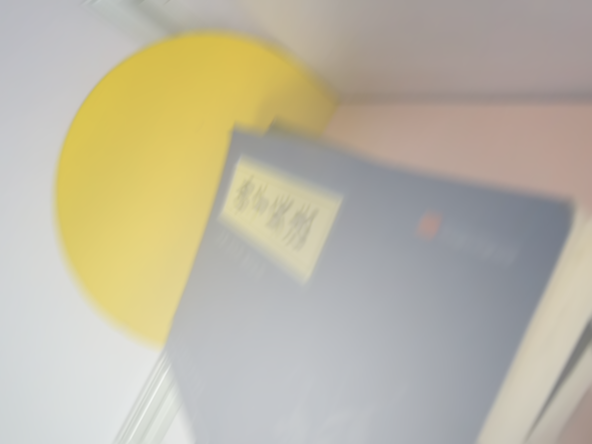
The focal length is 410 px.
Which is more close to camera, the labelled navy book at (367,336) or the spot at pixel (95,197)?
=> the labelled navy book at (367,336)
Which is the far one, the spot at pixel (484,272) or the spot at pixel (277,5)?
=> the spot at pixel (277,5)
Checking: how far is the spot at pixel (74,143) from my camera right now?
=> 23.4 centimetres
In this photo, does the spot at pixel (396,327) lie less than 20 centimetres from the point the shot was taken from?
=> yep
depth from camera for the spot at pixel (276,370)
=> 14.0 centimetres
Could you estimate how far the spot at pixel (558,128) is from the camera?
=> 15.5 centimetres
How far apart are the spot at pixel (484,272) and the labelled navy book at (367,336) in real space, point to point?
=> 3.7 centimetres
